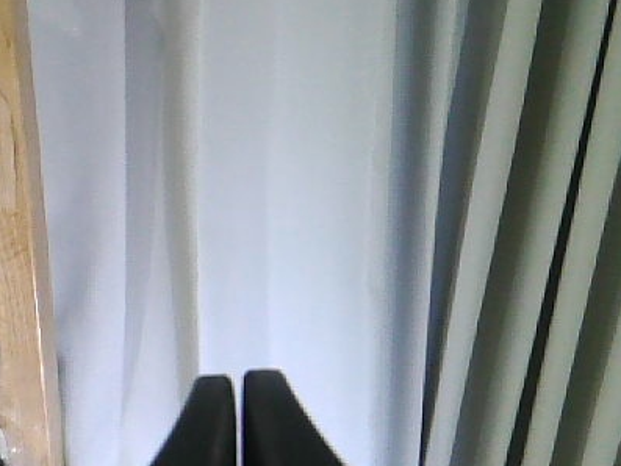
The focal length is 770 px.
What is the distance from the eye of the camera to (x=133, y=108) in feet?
2.905

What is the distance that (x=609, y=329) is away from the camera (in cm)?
115.5

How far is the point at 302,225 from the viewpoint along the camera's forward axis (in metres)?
0.955

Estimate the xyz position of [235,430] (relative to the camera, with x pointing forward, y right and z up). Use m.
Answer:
(0.097, -0.009, -0.025)

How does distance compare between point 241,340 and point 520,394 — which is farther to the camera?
point 520,394

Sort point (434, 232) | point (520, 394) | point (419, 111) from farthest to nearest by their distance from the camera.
point (520, 394) > point (434, 232) > point (419, 111)

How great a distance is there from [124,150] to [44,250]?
0.156m

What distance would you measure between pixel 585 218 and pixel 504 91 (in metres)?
0.204

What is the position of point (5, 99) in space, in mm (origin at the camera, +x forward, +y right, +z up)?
(721, -291, 128)

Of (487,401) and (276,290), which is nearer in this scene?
(276,290)

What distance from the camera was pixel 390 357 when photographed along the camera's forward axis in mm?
1058

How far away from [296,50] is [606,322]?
2.018ft

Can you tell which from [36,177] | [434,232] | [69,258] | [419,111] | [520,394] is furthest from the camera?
[520,394]

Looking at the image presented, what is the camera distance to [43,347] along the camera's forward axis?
2.720ft

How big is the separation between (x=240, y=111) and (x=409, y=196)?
0.262 metres

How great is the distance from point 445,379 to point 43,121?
2.077 ft

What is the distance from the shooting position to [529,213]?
3.492ft

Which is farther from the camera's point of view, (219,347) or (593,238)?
(593,238)

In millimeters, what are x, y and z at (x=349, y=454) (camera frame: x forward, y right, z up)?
(1107, 54, -312)

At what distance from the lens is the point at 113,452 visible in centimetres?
96.1

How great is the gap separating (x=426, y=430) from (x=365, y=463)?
0.099 metres

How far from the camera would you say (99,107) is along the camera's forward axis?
87.5 cm

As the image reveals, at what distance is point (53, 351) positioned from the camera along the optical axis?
0.867m
